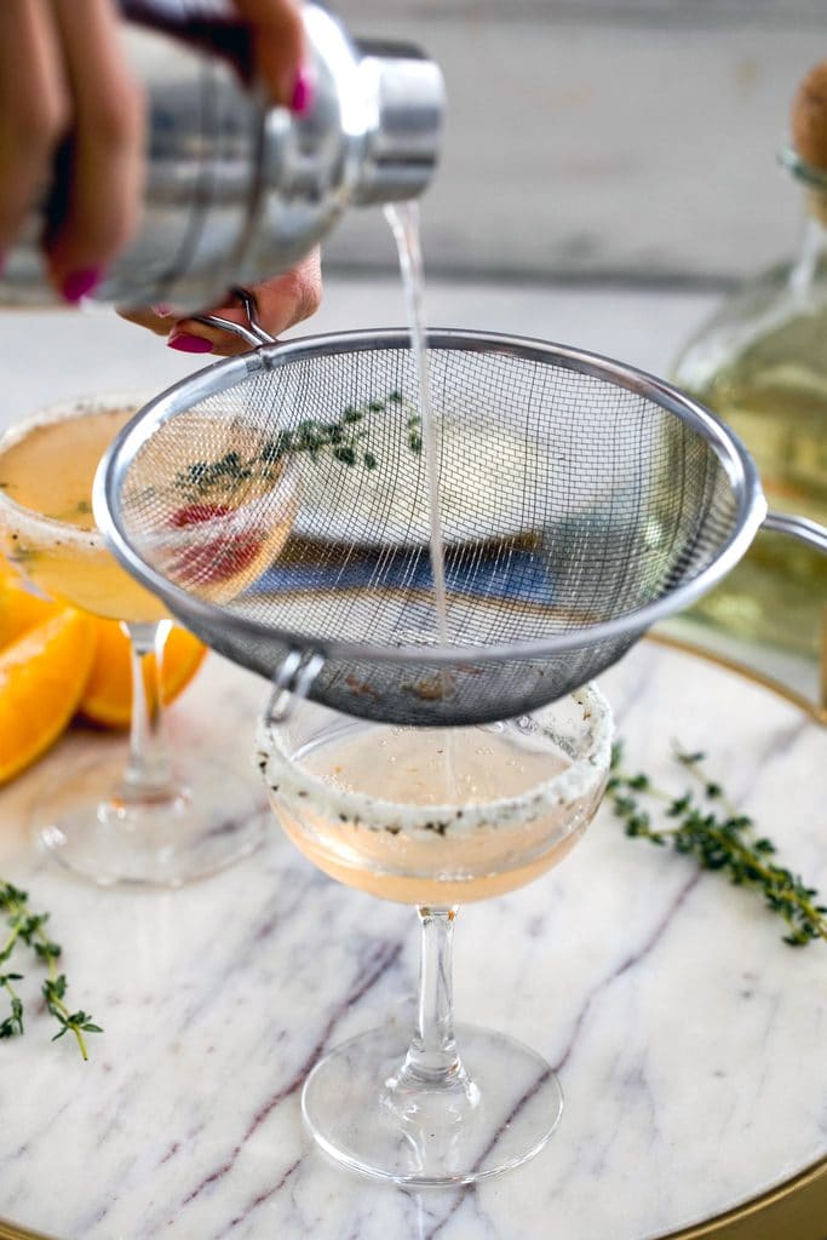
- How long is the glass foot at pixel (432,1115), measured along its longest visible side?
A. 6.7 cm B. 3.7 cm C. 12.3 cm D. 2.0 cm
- A
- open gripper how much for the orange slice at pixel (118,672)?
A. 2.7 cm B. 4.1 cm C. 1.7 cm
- B
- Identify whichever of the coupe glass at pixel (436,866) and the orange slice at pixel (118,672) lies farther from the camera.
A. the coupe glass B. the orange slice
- B
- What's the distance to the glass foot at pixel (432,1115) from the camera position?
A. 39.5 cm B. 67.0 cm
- B
